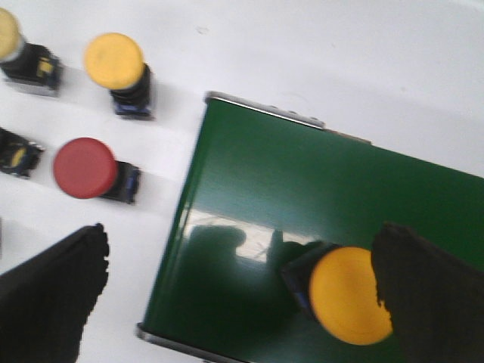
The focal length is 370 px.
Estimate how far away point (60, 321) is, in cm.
8.5
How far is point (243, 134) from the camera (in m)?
0.240
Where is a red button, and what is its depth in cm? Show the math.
Position in the image: (85, 162)
Edges: (71, 141), (98, 195)
Apparent span = sqrt((98 - 71)**2 + (195 - 141)**2) = 60 px
Actual span ~ 3.7 cm
Depth = focal length * actual span / apparent span = 370 * 3.7 / 60 = 22.8 cm
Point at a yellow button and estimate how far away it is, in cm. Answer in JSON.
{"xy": [346, 309], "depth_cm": 16.0}
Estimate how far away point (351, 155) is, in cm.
24.2
